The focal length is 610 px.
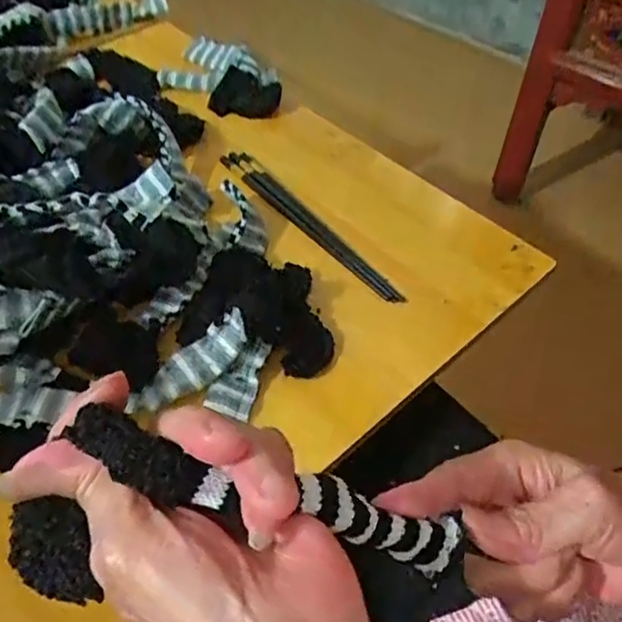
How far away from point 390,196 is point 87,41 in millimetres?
452

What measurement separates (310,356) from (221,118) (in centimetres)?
30.6

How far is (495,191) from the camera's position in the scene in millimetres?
1335

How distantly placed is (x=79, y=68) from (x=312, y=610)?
64.7cm

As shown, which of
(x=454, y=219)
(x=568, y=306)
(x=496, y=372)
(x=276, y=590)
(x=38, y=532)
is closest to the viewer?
(x=276, y=590)

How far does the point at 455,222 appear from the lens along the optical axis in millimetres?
542

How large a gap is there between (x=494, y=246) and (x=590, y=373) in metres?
0.866

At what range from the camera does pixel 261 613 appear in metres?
0.171

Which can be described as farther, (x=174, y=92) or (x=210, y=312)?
(x=174, y=92)

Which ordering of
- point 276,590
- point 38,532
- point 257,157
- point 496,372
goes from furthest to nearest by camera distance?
1. point 496,372
2. point 257,157
3. point 38,532
4. point 276,590

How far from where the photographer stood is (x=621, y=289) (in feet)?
3.754

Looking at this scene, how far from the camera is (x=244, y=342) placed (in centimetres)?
43.2

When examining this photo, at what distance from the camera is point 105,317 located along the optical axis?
0.448 metres

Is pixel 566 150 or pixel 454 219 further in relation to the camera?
pixel 566 150

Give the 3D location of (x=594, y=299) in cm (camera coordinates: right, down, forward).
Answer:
(54.1, -2.2, 115.7)

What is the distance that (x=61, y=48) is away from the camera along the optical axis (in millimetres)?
673

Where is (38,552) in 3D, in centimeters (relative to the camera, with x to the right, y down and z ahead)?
(-8.7, 7.8, 19.5)

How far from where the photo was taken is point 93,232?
17.97 inches

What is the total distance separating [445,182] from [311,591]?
4.522 feet

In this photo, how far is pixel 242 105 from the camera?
650 mm

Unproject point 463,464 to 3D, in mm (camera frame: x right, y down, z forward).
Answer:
(66, 67, 264)

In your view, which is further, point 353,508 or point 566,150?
point 566,150

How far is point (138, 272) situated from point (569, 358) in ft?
3.419
